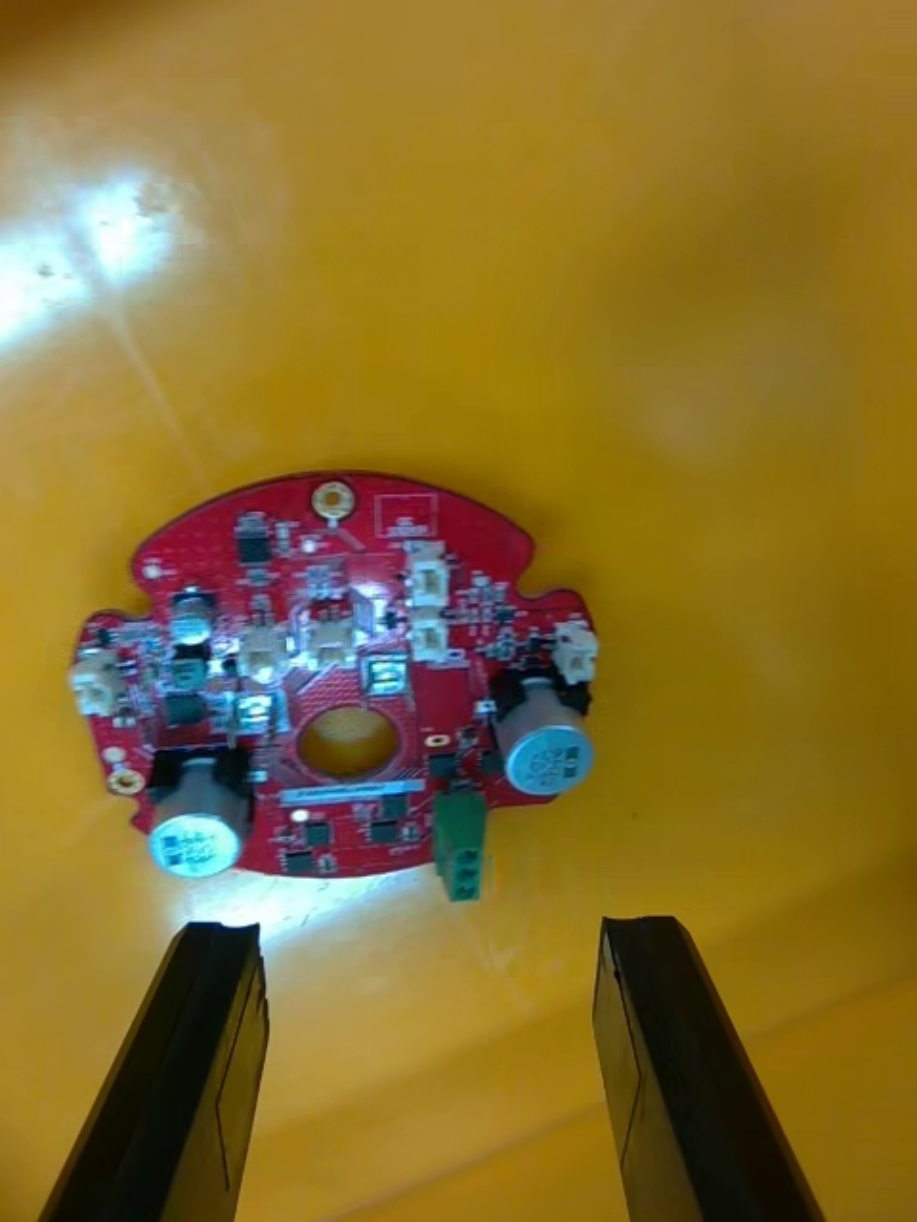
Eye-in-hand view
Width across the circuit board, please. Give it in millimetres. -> 89 millimeters.
